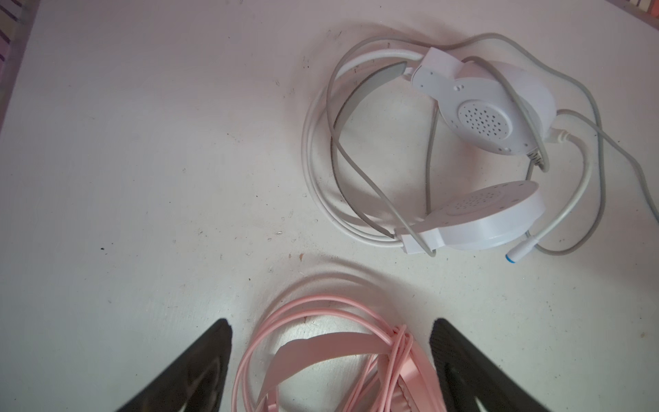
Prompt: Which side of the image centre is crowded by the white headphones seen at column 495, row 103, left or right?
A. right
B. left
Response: A

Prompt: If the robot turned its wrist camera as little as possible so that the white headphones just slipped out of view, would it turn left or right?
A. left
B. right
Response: A

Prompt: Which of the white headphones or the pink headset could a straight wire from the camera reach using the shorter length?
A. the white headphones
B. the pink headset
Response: B

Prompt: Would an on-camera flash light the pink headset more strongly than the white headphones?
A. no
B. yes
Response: B

